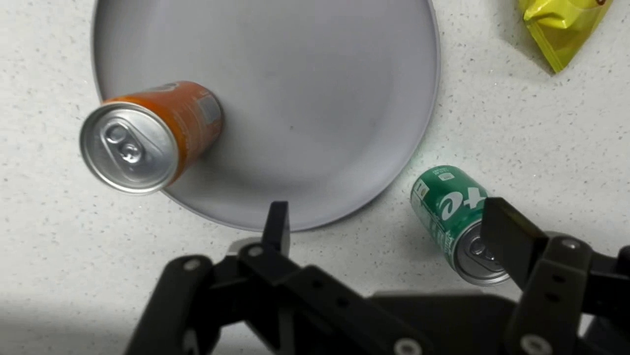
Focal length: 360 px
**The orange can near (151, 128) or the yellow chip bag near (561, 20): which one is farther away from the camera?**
yellow chip bag

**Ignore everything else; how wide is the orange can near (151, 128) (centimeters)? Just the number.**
5.6

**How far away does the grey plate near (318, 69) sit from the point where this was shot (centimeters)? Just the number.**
29.0

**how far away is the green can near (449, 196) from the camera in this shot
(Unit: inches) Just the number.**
10.6

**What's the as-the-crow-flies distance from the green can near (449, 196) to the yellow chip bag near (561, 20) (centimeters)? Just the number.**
15.0

